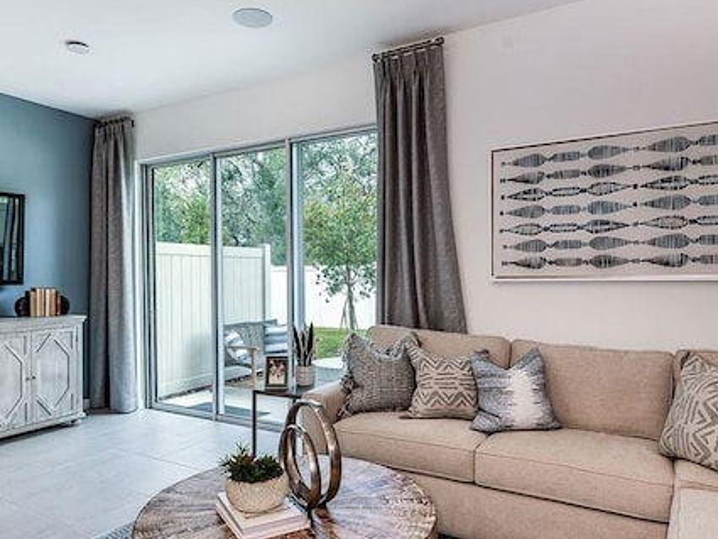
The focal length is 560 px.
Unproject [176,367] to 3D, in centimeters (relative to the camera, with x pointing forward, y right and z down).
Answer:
(512, -168, 90)

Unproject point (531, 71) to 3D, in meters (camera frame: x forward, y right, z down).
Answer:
(3.29, 1.00, -1.14)

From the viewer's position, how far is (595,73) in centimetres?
311

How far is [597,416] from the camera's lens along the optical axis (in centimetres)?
272

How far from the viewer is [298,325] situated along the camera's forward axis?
14.0 ft

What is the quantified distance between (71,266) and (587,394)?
4.45 m

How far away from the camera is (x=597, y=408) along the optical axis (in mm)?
2730

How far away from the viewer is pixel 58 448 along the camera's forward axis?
3.97m

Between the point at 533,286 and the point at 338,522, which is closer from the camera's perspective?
the point at 338,522

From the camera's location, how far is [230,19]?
3.28 metres

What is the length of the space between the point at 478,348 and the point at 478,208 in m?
0.87

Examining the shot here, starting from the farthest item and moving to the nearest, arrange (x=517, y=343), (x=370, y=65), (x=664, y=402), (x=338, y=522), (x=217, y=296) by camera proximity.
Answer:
(x=217, y=296) > (x=370, y=65) > (x=517, y=343) > (x=664, y=402) > (x=338, y=522)

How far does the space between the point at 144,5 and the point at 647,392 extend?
3.29 metres

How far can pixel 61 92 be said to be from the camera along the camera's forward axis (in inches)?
178

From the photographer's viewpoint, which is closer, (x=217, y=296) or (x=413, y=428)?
(x=413, y=428)

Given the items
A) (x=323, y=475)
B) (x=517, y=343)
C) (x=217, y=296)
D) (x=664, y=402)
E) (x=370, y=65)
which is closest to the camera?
(x=323, y=475)

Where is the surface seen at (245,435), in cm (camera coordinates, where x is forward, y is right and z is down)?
(433, -88, 129)

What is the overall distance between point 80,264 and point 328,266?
8.34 feet

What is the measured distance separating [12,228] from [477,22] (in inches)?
151

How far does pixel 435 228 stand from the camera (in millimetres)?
3500

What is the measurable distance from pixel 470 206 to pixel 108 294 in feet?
11.2

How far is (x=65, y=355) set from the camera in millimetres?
4491

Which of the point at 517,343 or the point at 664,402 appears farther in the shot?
the point at 517,343
